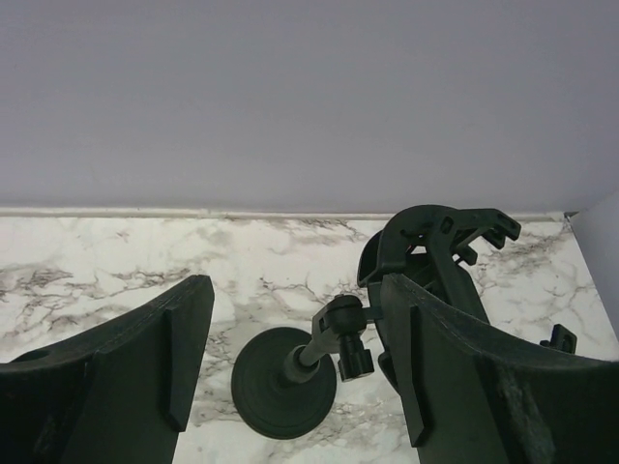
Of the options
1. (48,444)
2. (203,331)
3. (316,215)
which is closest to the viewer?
(48,444)

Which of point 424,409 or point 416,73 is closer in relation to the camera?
point 424,409

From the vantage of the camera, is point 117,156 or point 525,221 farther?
point 525,221

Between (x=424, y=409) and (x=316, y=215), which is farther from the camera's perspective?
(x=316, y=215)

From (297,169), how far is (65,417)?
37.6 centimetres

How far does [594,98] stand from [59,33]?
45.5 centimetres

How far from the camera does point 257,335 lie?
40.4cm

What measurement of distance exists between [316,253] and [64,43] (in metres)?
0.317

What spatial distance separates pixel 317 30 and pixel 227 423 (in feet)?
1.185

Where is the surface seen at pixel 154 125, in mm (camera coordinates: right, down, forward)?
(-143, -99, 343)

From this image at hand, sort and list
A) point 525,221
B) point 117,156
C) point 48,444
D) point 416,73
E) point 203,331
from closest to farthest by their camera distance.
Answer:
point 48,444 → point 203,331 → point 416,73 → point 117,156 → point 525,221

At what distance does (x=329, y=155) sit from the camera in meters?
0.406

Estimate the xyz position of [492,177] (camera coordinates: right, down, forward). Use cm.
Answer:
(22.6, -7.1, 47.3)

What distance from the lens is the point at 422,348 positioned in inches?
4.05

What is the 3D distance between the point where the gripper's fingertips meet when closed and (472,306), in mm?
78

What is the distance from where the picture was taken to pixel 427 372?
0.098 meters

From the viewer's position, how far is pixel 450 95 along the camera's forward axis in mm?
341

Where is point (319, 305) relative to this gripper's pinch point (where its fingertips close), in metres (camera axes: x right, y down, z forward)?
(0.015, 0.064, 0.294)

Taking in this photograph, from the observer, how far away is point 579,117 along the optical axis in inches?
15.14

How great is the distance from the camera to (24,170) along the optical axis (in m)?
0.381

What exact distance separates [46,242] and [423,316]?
0.457 metres

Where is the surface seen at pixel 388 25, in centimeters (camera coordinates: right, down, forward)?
(5.5, -15.2, 27.4)

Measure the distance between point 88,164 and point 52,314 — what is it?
0.524 feet

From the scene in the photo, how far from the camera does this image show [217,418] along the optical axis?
0.374m

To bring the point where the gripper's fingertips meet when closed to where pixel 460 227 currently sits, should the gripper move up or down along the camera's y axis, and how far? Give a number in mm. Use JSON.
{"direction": "up", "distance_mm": 23}

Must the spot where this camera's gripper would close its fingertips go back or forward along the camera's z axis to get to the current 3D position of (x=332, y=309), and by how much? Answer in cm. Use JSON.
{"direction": "forward", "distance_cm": 2.4}

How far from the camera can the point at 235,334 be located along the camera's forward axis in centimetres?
41.2
